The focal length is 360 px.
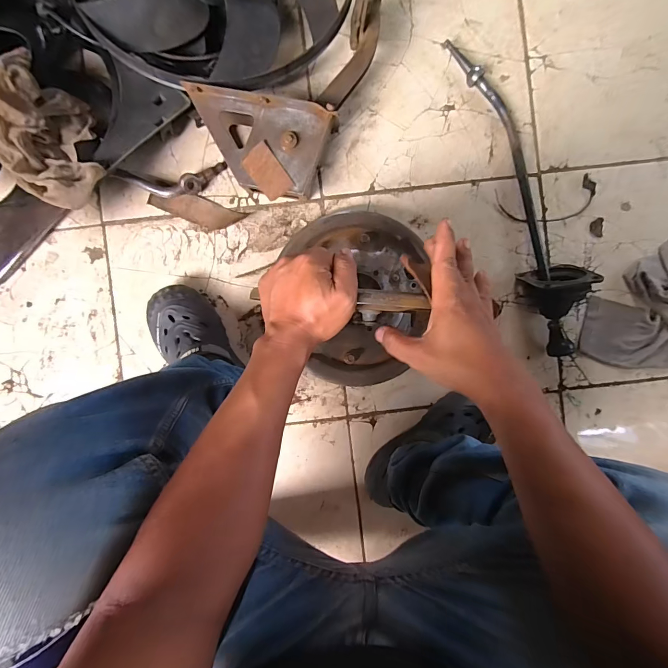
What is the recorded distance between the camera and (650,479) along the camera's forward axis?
30.3 centimetres

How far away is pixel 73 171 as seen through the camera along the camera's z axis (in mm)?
550

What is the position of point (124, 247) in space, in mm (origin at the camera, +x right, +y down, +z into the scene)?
(-379, -157, 651)

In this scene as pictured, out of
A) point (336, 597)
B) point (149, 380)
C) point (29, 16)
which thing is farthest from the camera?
point (29, 16)

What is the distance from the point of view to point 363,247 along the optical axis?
0.637 meters

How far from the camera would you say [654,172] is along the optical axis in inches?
25.47

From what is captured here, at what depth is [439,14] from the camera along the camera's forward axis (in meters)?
0.635

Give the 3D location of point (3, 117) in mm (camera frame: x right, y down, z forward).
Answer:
(-461, -302, 502)

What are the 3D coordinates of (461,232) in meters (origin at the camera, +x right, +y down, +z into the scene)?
(0.236, -0.187, 0.664)

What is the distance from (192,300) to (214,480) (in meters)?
0.422

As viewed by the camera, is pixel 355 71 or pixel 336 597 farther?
pixel 355 71

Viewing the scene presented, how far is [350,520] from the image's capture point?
65.7 cm

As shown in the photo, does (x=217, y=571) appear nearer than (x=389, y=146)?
Yes

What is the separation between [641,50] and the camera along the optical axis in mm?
640

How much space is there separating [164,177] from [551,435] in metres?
0.684

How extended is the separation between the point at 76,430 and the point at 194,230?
462 millimetres

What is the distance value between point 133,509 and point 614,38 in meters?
0.987

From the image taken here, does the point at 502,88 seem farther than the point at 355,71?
Yes

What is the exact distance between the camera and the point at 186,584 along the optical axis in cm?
22.2

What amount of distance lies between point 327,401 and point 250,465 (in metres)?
0.394

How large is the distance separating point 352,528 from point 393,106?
2.520 feet

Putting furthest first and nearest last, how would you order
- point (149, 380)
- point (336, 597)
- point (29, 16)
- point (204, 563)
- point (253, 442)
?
point (29, 16), point (149, 380), point (336, 597), point (253, 442), point (204, 563)

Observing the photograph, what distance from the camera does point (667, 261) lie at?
652mm
